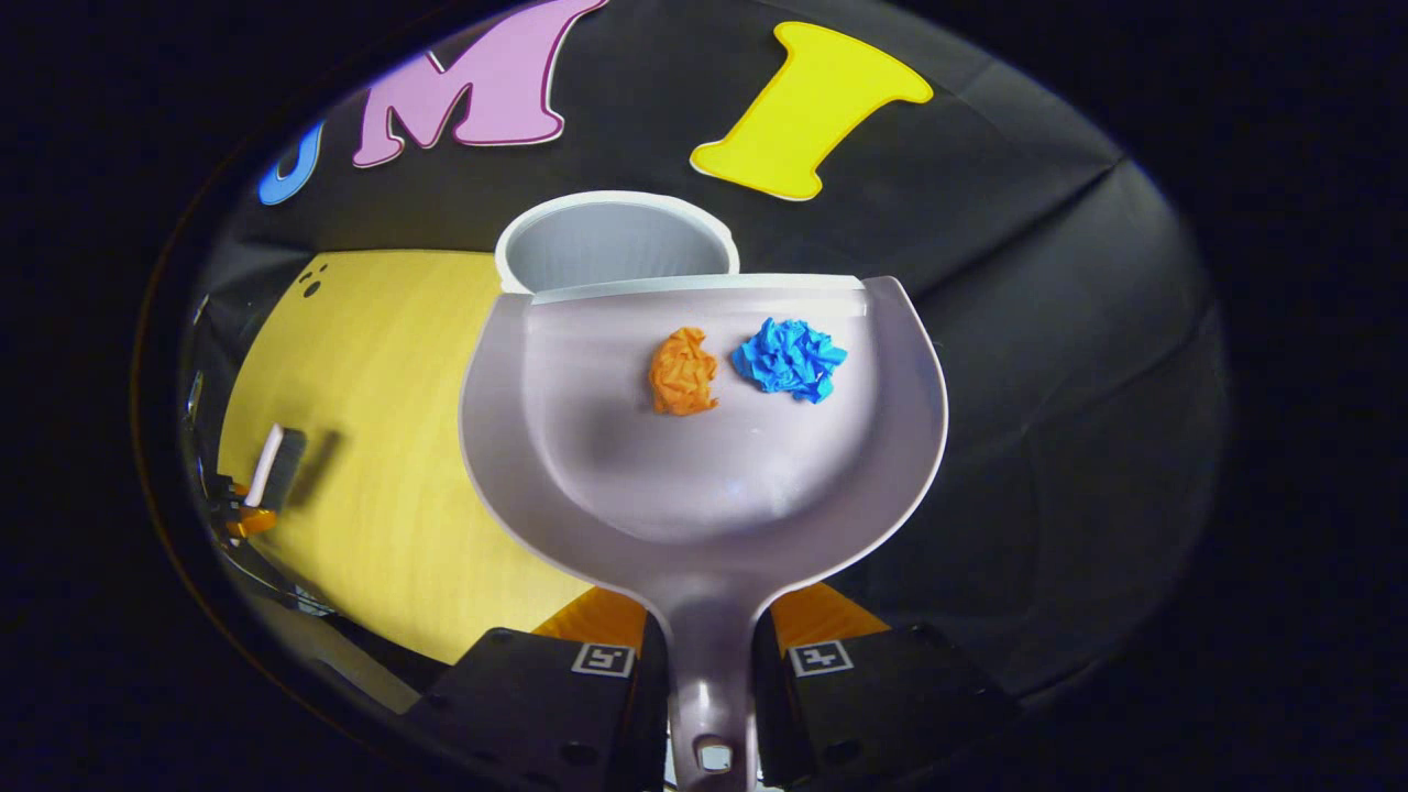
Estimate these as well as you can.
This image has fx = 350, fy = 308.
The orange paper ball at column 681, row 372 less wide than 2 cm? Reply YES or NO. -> NO.
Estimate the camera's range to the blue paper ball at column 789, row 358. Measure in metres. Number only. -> 0.164
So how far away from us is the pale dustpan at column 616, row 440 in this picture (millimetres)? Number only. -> 168
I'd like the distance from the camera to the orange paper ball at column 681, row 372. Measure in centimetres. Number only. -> 16.4
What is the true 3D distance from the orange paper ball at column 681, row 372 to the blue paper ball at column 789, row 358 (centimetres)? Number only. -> 5.2
